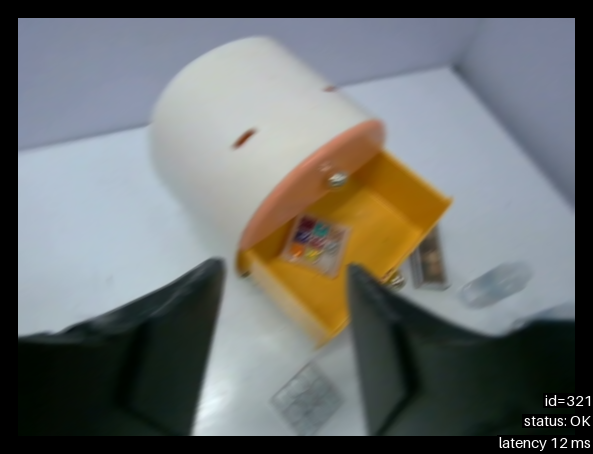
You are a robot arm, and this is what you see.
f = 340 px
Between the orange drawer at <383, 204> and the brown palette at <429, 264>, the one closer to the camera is the orange drawer.
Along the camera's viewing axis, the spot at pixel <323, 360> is 45.8 cm out.
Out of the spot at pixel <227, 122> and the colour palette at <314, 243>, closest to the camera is the spot at pixel <227, 122>.
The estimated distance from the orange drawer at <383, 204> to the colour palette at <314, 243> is 12.0 cm.
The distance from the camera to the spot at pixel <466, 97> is 75.5 cm.
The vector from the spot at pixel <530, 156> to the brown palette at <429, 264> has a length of 40.6 cm.
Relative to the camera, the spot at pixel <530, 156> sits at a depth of 72.7 cm.
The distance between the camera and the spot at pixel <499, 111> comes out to 76.5 cm.
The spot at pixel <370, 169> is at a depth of 44.9 cm.
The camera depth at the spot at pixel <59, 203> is 51.3 cm.
